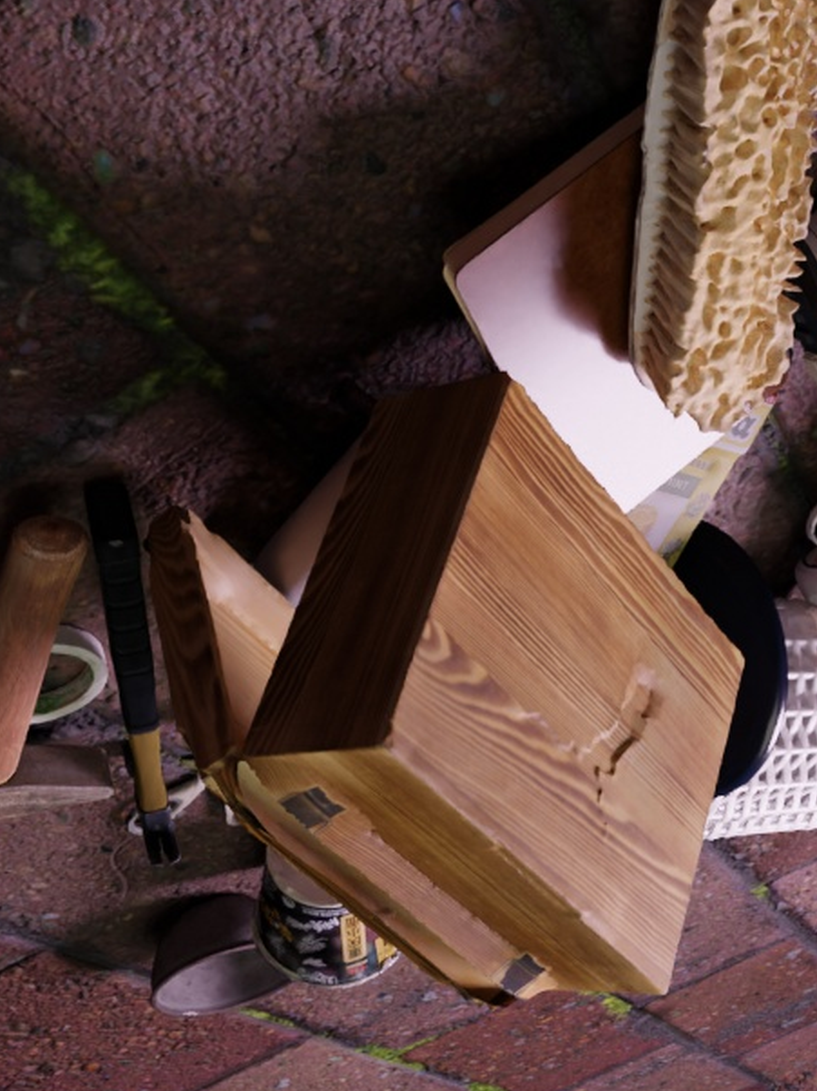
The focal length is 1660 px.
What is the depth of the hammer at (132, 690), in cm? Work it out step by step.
Edge pixels: (105, 477), (168, 863)
True span across the line of sight ≈ 24.9 cm
Apparent span = sqrt((168 - 105)^2 + (863 - 477)^2) = 391 px
Depth = focal length * true span / apparent span = 1660 * 24.9 / 391 = 105.7 cm
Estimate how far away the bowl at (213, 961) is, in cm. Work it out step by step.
Edge pixels: (151, 981), (291, 981)
True span across the line of sight ≈ 12.6 cm
Apparent span = 291 - 151 = 140 px
Depth = focal length * true span / apparent span = 1660 * 12.6 / 140 = 149.4 cm
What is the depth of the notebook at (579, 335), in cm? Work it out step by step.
Edge pixels: (529, 189), (717, 442)
True span across the line of sight ≈ 17.1 cm
Apparent span = sqrt((717 - 529)^2 + (442 - 189)^2) = 315 px
Depth = focal length * true span / apparent span = 1660 * 17.1 / 315 = 90.1 cm
